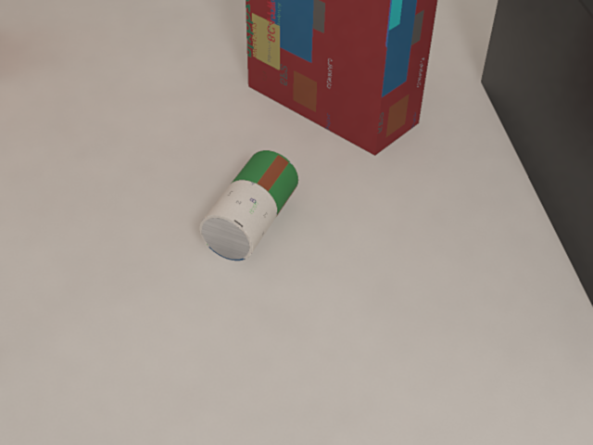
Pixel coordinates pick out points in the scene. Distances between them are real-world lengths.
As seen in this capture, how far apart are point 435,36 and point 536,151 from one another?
0.142 meters

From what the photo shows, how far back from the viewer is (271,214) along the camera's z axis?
0.350 meters

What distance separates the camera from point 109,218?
369 mm

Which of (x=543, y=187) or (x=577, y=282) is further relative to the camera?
(x=543, y=187)

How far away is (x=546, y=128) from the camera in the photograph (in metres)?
0.369

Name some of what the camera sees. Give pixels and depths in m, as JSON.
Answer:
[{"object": "battery", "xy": [249, 206], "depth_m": 0.340}]

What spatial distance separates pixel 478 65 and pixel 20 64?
0.272 meters

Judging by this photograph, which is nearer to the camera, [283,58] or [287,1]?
[287,1]

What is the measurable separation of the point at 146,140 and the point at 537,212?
20.2 cm

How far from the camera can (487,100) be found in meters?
0.444

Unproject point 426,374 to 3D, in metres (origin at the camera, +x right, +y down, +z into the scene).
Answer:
(0.051, 0.059, 0.307)

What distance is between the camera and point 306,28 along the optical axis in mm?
391

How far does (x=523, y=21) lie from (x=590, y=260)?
129 mm

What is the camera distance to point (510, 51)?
16.01 inches

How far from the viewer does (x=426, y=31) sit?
1.253 ft

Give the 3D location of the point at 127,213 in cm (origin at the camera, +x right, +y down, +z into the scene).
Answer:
(-8.0, -0.4, 37.1)

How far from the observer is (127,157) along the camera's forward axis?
15.82 inches
